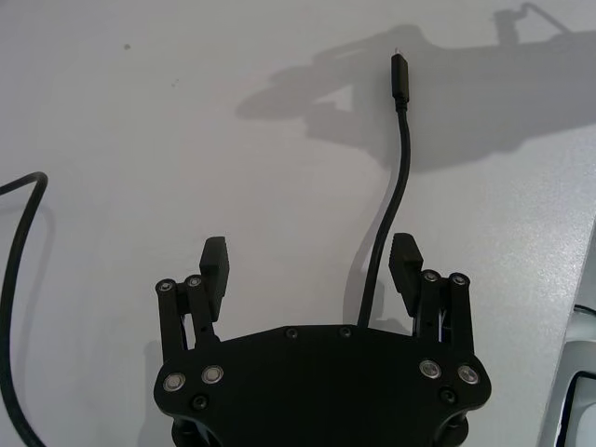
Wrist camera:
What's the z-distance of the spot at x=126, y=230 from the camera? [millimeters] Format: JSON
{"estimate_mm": 272}

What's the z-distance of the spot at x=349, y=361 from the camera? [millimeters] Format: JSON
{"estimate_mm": 108}

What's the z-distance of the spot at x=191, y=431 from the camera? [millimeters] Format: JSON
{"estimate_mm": 101}

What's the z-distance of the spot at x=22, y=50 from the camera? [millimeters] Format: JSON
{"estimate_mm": 366}

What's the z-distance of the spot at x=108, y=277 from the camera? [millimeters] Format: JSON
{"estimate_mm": 256}

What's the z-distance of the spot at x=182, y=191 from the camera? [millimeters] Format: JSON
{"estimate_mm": 281}

